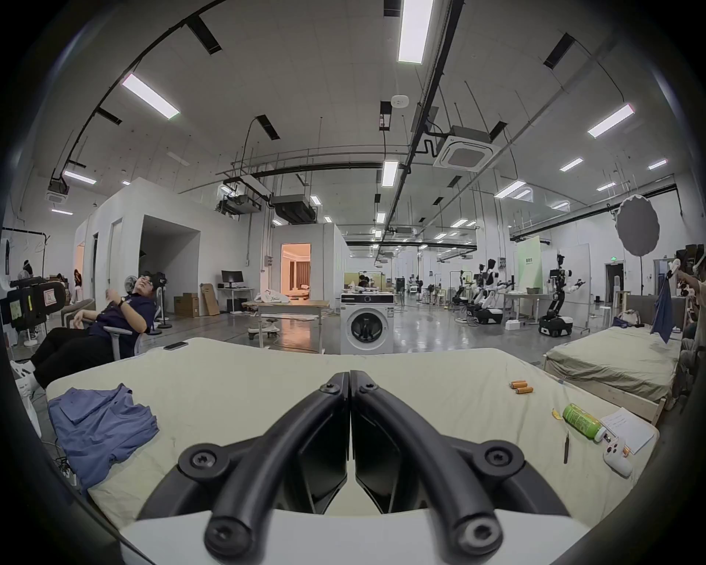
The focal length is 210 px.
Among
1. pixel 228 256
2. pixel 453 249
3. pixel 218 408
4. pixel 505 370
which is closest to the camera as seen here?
pixel 218 408

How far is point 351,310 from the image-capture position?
2.263 m

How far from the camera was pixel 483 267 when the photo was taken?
17.454 ft

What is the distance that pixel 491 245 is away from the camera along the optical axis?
6.132 metres

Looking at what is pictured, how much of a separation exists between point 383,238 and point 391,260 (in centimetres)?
97.4

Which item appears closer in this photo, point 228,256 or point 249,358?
point 249,358

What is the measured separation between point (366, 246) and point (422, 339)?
5.906 m

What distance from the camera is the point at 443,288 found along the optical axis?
8.186 metres

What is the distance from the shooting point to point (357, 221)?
909.5 cm

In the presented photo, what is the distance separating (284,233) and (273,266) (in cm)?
128.6

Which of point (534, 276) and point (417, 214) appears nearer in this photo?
point (534, 276)

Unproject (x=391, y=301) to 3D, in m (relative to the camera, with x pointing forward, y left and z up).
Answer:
(2.245, -0.417, -0.197)

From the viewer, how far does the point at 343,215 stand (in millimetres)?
9171

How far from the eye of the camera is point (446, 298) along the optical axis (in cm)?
801.1

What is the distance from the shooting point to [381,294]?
2301 mm

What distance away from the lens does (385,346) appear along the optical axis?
2.254 metres

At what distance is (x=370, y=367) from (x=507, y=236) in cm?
772.4

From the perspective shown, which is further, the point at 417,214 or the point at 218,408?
the point at 417,214

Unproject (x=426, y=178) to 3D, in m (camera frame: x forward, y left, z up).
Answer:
(7.443, -2.973, 4.232)

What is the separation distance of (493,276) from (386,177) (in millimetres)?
3443

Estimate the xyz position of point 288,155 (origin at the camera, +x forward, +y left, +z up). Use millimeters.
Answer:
(5998, 2195, 4303)

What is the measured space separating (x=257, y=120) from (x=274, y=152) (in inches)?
64.59

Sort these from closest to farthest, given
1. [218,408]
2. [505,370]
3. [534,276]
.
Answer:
[218,408] < [505,370] < [534,276]
